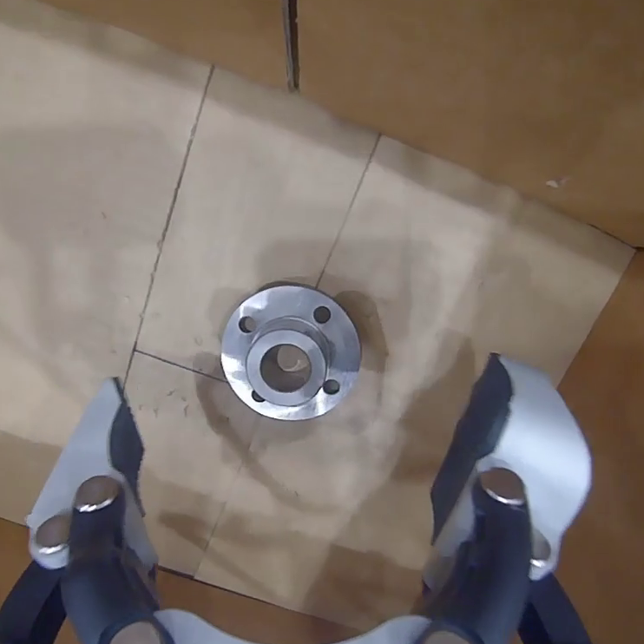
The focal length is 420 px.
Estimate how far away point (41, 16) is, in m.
0.132
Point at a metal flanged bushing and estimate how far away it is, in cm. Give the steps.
Pixel: (288, 343)
Edges: (221, 351), (360, 351)
Size in pixels = 360 - 221 = 139 px
True size ≈ 5.5 cm
Depth = focal length * true size / size in pixels = 420 * 5.5 / 139 = 16.6 cm
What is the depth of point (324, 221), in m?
0.154
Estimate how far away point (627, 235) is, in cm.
14.2
